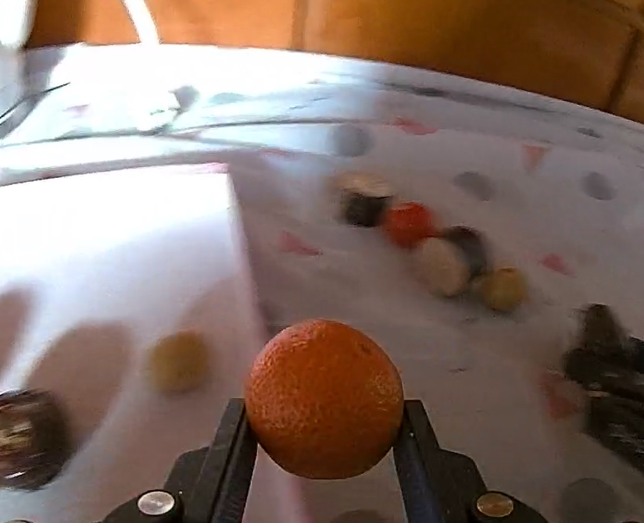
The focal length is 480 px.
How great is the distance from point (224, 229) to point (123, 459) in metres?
0.147

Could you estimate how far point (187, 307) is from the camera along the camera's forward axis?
22.9cm

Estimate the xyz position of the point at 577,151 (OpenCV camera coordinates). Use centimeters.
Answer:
(23.5, -10.4, 39.2)

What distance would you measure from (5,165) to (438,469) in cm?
35.7

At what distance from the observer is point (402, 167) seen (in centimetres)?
35.9

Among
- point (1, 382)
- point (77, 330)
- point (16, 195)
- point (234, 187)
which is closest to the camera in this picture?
point (1, 382)

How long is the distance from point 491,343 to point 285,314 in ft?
0.366

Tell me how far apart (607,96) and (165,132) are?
517mm

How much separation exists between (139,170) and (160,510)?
0.231m

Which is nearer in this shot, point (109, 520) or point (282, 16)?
point (109, 520)

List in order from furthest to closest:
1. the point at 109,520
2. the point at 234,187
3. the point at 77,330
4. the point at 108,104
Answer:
the point at 108,104
the point at 234,187
the point at 77,330
the point at 109,520

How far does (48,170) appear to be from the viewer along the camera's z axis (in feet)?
0.996

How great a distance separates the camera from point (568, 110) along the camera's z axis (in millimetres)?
493

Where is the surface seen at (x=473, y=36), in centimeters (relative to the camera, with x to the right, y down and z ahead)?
(16.3, -24.6, 46.2)

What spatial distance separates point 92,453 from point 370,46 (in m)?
0.454

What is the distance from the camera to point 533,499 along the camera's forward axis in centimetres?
17.7

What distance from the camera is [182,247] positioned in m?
0.260

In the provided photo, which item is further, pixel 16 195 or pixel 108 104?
pixel 108 104

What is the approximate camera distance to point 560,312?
27.3cm

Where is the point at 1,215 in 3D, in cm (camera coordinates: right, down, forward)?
(-19.7, -3.1, 24.8)

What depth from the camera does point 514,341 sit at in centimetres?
25.0

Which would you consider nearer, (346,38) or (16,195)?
(16,195)

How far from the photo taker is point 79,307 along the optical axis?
220 millimetres
